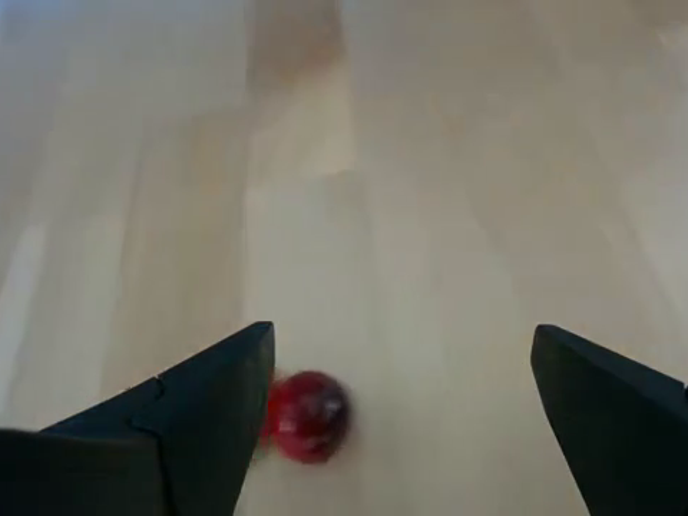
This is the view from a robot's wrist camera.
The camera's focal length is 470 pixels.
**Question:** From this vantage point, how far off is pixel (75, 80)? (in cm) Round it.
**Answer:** I'd say 23 cm.

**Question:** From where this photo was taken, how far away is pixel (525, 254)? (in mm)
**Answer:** About 158 mm from the camera.

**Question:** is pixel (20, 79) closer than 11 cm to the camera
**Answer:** no

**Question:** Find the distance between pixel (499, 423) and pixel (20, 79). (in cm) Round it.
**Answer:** Best guess: 27 cm.

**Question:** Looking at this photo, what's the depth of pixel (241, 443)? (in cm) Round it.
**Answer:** It's roughly 9 cm from the lens.

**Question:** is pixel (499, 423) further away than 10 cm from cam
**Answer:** yes

